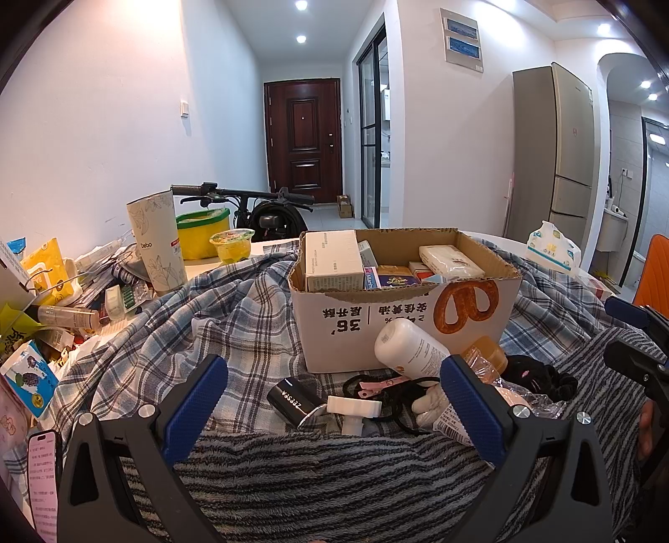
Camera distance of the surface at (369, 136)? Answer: 2509 mm
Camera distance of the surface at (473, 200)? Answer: 1582 mm
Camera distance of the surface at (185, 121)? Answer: 998 mm
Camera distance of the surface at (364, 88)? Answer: 2374 mm
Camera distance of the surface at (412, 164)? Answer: 1457 mm
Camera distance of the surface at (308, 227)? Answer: 3200 mm
